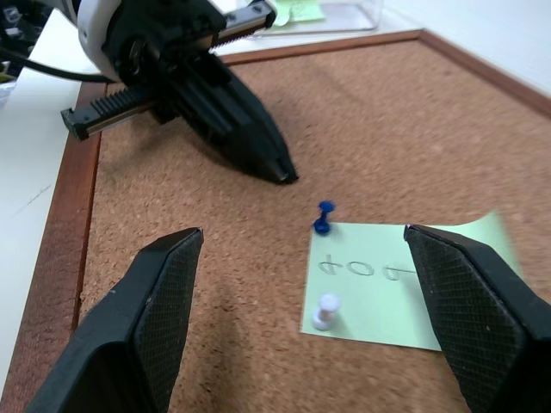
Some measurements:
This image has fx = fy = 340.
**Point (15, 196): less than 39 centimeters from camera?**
Yes.

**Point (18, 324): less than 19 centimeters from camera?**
Yes.

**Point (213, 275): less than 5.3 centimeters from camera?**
No.

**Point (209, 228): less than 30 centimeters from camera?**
Yes.

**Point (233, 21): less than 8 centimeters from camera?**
No.

